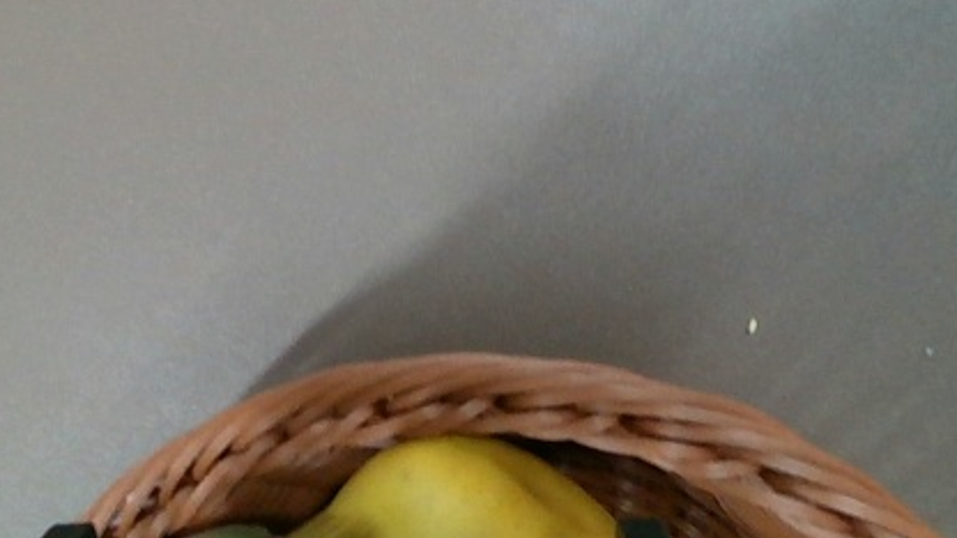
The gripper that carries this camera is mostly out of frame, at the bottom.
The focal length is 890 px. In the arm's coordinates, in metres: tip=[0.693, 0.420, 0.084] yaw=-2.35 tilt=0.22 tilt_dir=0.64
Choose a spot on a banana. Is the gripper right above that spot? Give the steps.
Banana: pixel (454, 532)
Spot straight below the gripper: (358, 536)
Offset right in the picture ≈ 0.017 m
Offset up in the picture ≈ -0.002 m
Picture right, in the arm's axes = (cos(yaw), sin(yaw)) = (cos(-2.35), sin(-2.35)) = (-0.703, -0.711)
Picture up, in the arm's axes = (-sin(yaw), cos(yaw)) = (0.711, -0.703)
Move = offset right * picture right + offset up * picture up = 0.017 * (-0.703, -0.711) + (-0.002) * (0.711, -0.703) = (-0.013, -0.011) m
Target = tip + move = (0.693, 0.420) + (-0.013, -0.011) = (0.680, 0.409) m
Distance to move = sqrt((-0.013)^2 + (-0.011)^2) = 0.017 m
Lined up (within 0.02 m)? 0.017 < 0.02, so yes
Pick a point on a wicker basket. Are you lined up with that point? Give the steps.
Wicker basket: pixel (792, 536)
Spot straight below the gripper: (358, 536)
Offset right in the picture ≈ 0.080 m
Offset up in the picture ≈ -0.005 m
Picture right, in the arm's axes = (cos(yaw), sin(yaw)) = (cos(-2.35), sin(-2.35)) = (-0.703, -0.711)
Picture up, in the arm's axes = (-sin(yaw), cos(yaw)) = (0.711, -0.703)
Move = offset right * picture right + offset up * picture up = 0.080 * (-0.703, -0.711) + (-0.005) * (0.711, -0.703) = (-0.060, -0.053) m
Target = tip + move = (0.693, 0.420) + (-0.060, -0.053) = (0.633, 0.367) m
Distance to move = sqrt((-0.060)^2 + (-0.053)^2) = 0.080 m
Lined up (within 0.02 m)? 0.080 >= 0.02, so no
